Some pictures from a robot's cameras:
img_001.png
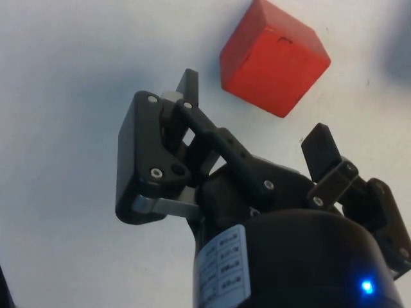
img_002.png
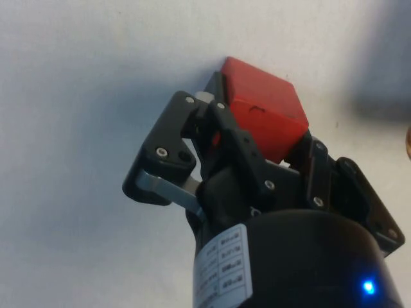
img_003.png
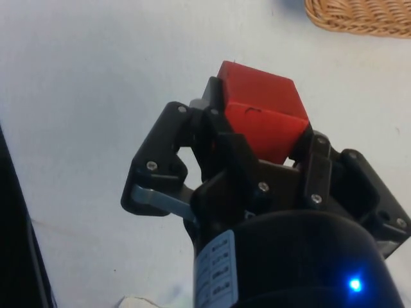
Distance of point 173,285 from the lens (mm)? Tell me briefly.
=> Approximately 761 mm.
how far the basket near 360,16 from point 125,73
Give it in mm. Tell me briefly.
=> I'd say 268 mm.
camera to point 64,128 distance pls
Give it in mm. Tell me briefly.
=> Maybe 522 mm.
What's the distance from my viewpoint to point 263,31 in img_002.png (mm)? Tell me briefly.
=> It's about 244 mm away.
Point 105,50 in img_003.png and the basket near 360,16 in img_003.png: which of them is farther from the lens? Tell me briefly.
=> That's point 105,50 in img_003.png.
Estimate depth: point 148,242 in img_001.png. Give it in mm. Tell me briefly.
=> I'd say 430 mm.
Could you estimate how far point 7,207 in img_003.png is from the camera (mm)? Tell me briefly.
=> Depth: 612 mm.
